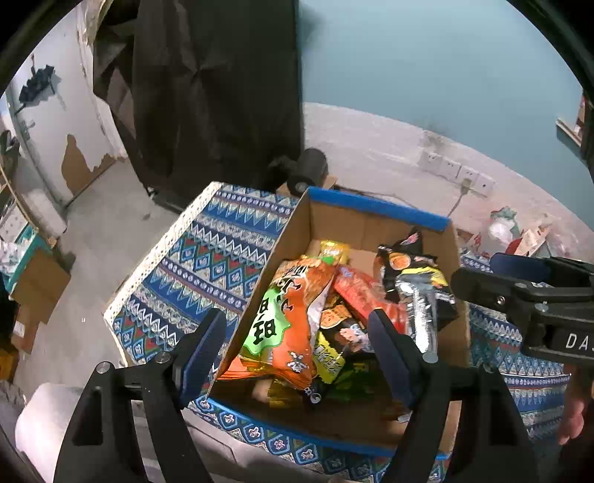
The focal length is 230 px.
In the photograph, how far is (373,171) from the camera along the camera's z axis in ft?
2.90

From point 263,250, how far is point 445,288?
297mm

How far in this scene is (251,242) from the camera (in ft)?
1.35

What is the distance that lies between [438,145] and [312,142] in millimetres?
529

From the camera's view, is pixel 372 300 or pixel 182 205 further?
pixel 182 205

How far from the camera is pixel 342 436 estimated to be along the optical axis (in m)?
0.20

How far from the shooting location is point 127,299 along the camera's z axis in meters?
0.31

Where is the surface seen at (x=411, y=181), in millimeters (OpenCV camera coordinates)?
(479, -287, 826)

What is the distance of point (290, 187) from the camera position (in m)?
0.85

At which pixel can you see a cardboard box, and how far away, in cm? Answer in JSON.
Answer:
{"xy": [374, 216], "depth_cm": 32.2}

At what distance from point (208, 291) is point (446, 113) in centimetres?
87.8

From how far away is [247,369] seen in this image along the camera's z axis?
0.16 metres

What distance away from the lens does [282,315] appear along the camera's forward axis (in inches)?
7.03

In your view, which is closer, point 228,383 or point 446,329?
point 228,383

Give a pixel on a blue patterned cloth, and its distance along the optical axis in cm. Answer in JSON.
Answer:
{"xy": [208, 260], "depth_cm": 38.9}

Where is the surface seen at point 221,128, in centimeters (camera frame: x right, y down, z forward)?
(-19.2, -31.8, 50.8)

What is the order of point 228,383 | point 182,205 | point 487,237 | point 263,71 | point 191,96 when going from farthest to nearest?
point 182,205 > point 487,237 > point 263,71 > point 191,96 > point 228,383

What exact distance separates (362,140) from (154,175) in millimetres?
874

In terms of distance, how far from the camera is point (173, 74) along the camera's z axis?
357 millimetres
